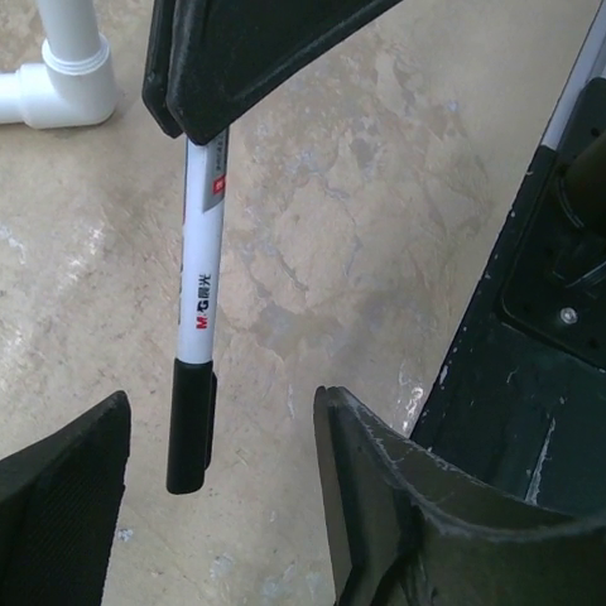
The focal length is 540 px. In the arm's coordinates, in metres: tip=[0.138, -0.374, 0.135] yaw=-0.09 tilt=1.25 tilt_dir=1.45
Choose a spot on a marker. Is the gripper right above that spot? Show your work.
Marker: at (195, 388)
Spot straight below the gripper: (219, 457)
Gap right in the image ≈ -0.010 m
Gap up in the image ≈ 0.002 m
Image right, in the arm's axes = (cos(yaw), sin(yaw)) = (cos(-0.09), sin(-0.09)) = (0.996, -0.090)
Image up, in the arm's axes = (-sin(yaw), cos(yaw)) = (0.090, 0.996)
Move = gap right × image right + gap up × image up = -0.010 × (0.996, -0.090) + 0.002 × (0.090, 0.996) = (-0.010, 0.003) m
Target = tip + move = (0.138, -0.374) + (-0.010, 0.003) = (0.128, -0.371) m
Length of the move = √((-0.010)² + 0.003²) = 0.010 m
Lined up (within 0.02 m)? 0.010 < 0.02, so yes
